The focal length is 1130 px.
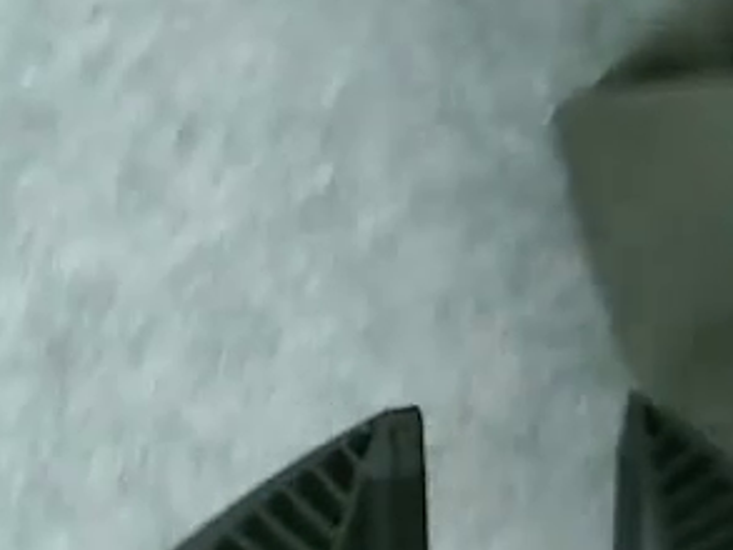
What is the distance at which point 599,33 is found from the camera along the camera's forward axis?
215 mm

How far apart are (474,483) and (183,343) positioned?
0.213 ft

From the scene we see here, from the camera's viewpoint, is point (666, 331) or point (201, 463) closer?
point (666, 331)

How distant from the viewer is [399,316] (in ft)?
0.742

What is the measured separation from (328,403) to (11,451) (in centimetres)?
6.7

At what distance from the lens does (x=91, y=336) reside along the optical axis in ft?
0.780

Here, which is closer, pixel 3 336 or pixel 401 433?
pixel 401 433

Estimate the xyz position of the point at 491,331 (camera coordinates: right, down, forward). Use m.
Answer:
(0.025, 0.011, 0.223)

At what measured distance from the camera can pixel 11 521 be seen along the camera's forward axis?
0.243 m

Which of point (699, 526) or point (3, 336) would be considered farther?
point (3, 336)

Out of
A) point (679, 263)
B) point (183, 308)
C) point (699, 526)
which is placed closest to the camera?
point (699, 526)

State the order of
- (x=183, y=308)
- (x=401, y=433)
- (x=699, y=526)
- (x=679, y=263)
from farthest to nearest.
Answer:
(x=183, y=308), (x=679, y=263), (x=401, y=433), (x=699, y=526)

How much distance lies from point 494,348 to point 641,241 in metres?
0.036

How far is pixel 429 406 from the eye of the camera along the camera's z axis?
226 mm

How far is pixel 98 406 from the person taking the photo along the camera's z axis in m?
0.238

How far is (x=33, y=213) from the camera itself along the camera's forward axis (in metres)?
0.238

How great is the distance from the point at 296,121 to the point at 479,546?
92mm

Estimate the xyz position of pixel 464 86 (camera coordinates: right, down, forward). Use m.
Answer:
(0.019, -0.037, 0.221)

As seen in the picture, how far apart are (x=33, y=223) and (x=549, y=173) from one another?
105 mm

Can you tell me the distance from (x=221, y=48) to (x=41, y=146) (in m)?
0.042

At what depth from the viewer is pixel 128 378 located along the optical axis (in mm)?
237

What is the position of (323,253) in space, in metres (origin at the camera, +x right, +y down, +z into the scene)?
(-0.008, -0.004, 0.228)

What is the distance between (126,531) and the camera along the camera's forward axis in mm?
239
